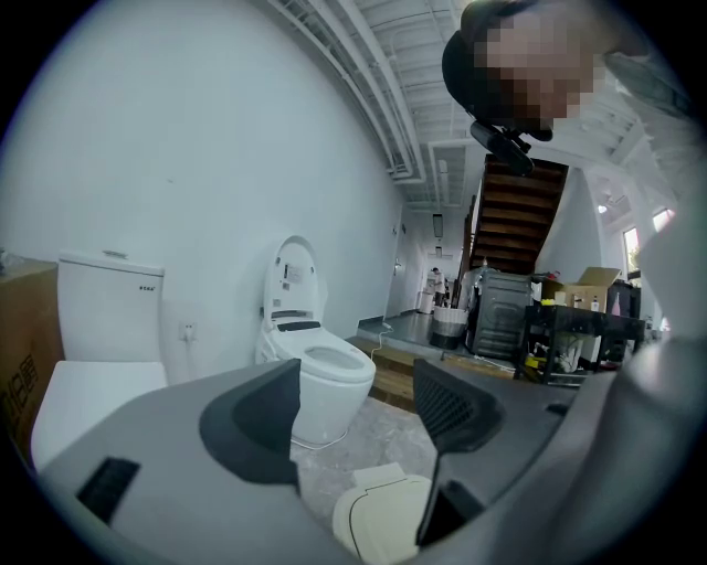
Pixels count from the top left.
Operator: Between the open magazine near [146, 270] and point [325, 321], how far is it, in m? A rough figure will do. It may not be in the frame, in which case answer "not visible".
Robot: not visible
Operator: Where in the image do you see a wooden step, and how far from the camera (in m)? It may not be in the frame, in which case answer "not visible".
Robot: [388, 381], 1.2 meters
